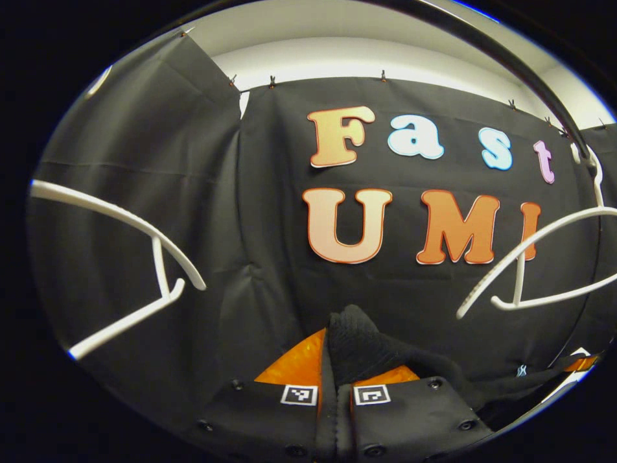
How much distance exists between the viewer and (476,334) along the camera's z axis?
26.19 inches

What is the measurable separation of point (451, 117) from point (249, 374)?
66.08 inches

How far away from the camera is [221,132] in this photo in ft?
2.543

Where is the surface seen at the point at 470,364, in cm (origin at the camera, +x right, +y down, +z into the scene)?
(88.7, 87.6, 65.5)

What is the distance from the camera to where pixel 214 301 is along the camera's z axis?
707 millimetres

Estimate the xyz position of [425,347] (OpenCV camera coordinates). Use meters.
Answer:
(0.553, 0.659, 0.746)

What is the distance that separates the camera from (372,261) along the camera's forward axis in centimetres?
79.8

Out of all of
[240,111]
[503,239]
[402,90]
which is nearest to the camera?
[503,239]

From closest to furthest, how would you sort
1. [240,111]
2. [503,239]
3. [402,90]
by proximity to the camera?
[503,239], [402,90], [240,111]

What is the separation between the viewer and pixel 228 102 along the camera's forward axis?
0.791 metres

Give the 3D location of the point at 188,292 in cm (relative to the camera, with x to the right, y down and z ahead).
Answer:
(-42.1, 23.1, 60.2)

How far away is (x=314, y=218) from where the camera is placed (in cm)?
85.5

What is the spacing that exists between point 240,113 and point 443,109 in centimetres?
104.1

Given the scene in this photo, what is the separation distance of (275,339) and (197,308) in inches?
17.31

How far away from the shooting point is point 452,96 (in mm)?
661

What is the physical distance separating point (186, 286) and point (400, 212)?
0.858 meters

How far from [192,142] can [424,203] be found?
941 mm

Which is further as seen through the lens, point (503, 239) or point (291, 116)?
point (291, 116)

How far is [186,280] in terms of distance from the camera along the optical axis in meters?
0.599

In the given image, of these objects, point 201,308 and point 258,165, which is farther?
point 258,165

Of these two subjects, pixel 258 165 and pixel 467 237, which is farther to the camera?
pixel 258 165

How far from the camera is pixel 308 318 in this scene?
917mm

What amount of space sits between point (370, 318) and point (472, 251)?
1.857 ft
